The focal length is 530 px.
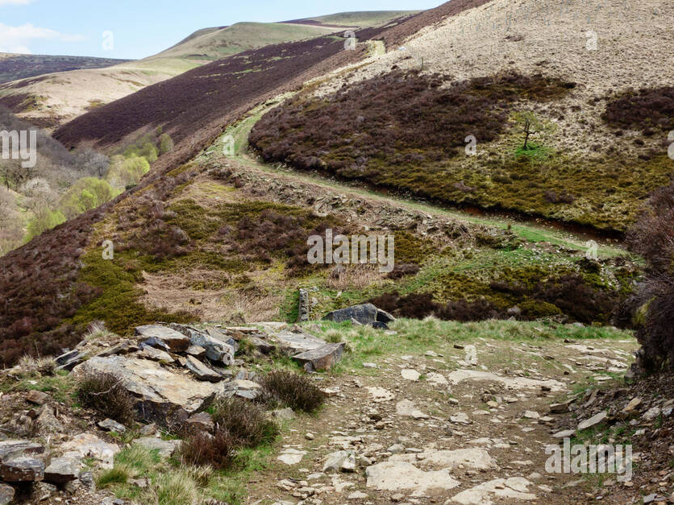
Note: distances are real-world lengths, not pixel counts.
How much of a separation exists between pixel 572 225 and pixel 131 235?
29.1 m

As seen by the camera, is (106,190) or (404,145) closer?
(404,145)

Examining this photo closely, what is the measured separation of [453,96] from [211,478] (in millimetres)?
48942

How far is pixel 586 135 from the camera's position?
4000 cm

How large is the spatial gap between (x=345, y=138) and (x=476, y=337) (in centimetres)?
3527

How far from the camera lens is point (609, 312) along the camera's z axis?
23.8 meters

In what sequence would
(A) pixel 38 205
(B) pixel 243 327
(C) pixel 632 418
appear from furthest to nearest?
(A) pixel 38 205 → (B) pixel 243 327 → (C) pixel 632 418

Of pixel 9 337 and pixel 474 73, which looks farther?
pixel 474 73

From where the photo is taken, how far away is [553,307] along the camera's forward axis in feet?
79.0

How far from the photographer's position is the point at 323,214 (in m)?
37.1

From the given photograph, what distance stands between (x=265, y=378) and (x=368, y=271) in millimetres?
20079

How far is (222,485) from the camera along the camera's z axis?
263 inches

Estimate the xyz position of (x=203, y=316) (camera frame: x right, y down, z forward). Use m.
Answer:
(-6.96, 3.41, 27.51)

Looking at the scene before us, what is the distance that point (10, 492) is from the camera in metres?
5.20

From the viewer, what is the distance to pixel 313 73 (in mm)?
77966

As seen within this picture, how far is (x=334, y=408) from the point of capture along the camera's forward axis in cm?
969

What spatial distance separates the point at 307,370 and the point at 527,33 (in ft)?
188

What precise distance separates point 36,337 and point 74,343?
3.30 metres

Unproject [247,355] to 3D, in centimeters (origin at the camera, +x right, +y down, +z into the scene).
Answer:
(-193, 226, 1135)

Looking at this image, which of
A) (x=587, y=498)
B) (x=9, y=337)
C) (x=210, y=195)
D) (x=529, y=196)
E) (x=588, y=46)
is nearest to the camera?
(x=587, y=498)

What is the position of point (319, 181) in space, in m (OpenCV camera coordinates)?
(-1.36, -5.65, 42.92)

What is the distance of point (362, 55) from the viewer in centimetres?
7726

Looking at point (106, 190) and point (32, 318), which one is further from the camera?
point (106, 190)
